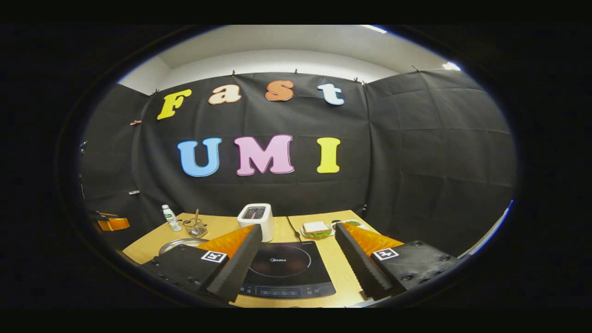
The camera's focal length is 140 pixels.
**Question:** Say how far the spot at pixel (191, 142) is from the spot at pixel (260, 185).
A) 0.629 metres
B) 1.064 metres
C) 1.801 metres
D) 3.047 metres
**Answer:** A)

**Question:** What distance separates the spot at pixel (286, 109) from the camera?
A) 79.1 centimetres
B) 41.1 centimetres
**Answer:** A)

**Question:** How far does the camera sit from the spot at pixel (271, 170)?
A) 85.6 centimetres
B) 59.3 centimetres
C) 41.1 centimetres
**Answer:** A)

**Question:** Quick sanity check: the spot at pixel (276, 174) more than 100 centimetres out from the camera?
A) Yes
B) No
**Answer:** B)

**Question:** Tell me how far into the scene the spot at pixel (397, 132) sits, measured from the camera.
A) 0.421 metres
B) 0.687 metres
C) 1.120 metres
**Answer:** B)

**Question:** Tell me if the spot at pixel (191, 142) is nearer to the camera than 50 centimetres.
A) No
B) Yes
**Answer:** A)

